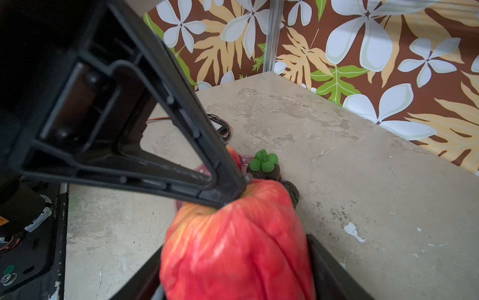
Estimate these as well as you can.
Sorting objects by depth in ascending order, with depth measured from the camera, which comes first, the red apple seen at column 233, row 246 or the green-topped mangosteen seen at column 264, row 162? The red apple.
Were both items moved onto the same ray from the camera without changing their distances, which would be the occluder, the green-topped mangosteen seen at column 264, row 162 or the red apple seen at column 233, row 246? The red apple.
